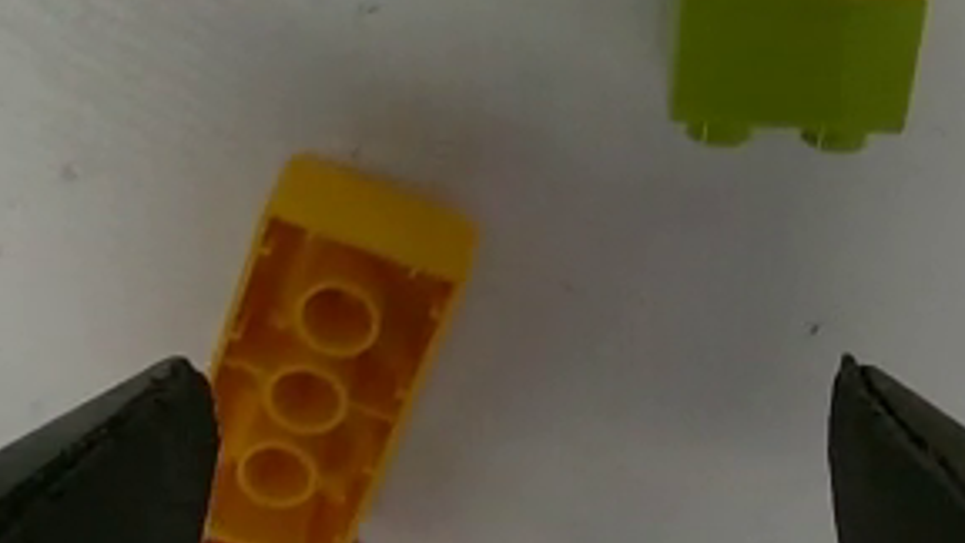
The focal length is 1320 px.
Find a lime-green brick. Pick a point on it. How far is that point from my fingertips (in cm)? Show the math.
Where the fingertips would meet: at (518, 394), depth ≈ 14.9 cm
Lime-green brick: at (815, 62), depth ≈ 17.0 cm
Ahead = object depth − fingertip depth = 17.0 − 14.9 = 2.1 cm
Right of the fingertips ≈ 3.8 cm
Down from the fingertips ≈ -4.1 cm
Straight-line distance = √(ahead² + right² + down²) = √(2.1² + 3.8² + (-4.1)²) = 6.0 cm
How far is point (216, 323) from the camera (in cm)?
22.7
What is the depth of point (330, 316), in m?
0.20
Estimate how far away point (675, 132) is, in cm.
20.9
